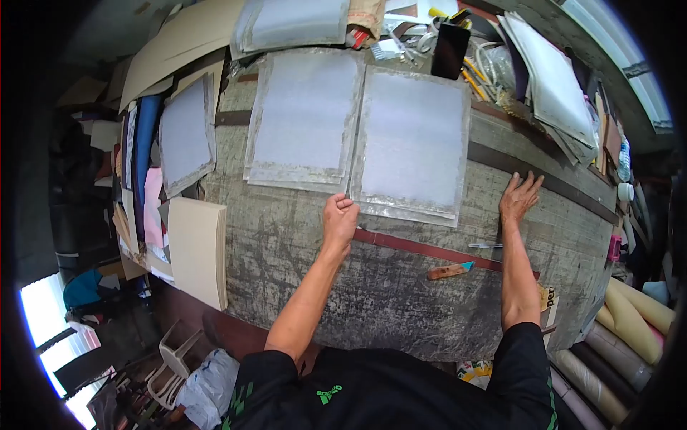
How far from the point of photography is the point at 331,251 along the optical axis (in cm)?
37.6

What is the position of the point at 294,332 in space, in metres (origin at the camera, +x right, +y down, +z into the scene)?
(-0.101, 0.190, 0.351)

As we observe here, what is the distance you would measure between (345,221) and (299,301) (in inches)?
6.38

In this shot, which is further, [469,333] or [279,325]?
[469,333]

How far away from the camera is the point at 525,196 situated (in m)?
0.401

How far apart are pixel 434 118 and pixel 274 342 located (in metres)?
0.574

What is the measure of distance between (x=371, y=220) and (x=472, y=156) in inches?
11.45

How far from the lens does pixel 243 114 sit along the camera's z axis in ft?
1.592

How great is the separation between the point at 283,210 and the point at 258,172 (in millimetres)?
117

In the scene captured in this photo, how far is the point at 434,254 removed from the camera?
0.497 m

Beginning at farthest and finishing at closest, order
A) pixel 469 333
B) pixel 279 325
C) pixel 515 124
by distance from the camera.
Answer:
1. pixel 469 333
2. pixel 515 124
3. pixel 279 325

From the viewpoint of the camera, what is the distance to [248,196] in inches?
20.29

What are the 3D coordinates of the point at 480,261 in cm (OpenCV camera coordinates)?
(33.0, 9.0, 48.7)

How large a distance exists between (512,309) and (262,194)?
600mm

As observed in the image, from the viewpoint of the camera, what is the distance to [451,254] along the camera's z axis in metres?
0.493

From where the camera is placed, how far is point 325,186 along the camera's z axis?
495mm

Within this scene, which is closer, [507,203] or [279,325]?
[279,325]

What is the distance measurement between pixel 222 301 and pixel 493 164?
834 mm

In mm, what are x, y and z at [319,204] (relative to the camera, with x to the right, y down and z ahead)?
(-73, -49, 501)

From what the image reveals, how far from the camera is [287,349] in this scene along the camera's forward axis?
1.108ft

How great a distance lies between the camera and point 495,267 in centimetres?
48.5

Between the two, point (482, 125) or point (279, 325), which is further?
point (482, 125)

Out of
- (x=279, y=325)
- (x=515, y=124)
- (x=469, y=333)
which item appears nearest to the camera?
(x=279, y=325)
